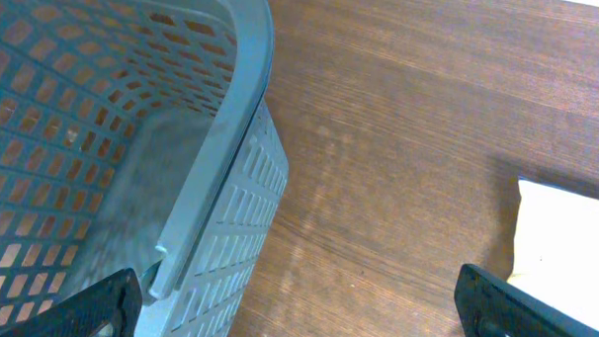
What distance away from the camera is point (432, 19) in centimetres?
44.9

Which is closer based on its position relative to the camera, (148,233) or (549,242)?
(549,242)

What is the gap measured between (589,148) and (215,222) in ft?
1.42

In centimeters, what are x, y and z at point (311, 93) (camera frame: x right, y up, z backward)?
(1.8, 10.7, -45.8)

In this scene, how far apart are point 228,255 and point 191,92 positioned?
0.20 metres

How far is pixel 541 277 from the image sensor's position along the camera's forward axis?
1.142 ft

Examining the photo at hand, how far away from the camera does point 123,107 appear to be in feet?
1.35

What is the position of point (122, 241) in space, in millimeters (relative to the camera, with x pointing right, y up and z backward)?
(-236, -97, -425)

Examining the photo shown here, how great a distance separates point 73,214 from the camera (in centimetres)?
39.5

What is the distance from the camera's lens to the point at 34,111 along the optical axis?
0.32m

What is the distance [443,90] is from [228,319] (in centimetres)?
39.4

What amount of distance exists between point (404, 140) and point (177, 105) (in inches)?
12.02

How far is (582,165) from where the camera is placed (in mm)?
370

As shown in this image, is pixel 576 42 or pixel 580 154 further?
pixel 576 42

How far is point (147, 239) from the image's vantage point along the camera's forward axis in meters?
0.42

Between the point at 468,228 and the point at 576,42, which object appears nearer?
the point at 468,228

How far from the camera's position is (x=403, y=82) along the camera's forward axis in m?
0.44

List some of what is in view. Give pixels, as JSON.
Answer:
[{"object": "grey mesh basket", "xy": [211, 140]}]
